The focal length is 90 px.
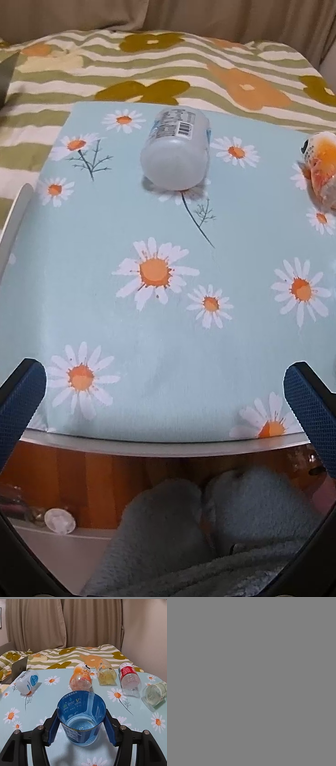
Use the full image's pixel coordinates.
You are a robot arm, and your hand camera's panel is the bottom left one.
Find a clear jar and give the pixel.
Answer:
(154, 695)

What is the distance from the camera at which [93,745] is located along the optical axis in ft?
0.427

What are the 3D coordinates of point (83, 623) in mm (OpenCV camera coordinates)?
(10, -1002, 1203)

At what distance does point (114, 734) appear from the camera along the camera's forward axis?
0.065m

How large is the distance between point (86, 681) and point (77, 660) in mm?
634

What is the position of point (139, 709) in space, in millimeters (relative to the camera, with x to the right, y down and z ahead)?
(159, 72, 192)

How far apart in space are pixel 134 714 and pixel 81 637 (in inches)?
58.10

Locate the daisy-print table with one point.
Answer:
(166, 738)

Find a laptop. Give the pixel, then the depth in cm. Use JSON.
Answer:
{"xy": [18, 670], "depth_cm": 65.3}

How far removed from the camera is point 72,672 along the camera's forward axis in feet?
1.123

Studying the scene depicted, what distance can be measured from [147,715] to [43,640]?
1656mm

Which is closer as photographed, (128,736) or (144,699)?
(128,736)

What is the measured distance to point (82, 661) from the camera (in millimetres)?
826

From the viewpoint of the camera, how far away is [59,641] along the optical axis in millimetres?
1306

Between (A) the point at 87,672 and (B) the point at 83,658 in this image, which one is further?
(B) the point at 83,658

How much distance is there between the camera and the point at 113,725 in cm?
7.7

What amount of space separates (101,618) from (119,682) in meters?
1.431

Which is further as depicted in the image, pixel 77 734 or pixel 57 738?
pixel 57 738

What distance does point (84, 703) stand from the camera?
0.140 meters

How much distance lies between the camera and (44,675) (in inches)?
13.07

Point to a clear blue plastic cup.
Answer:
(81, 719)
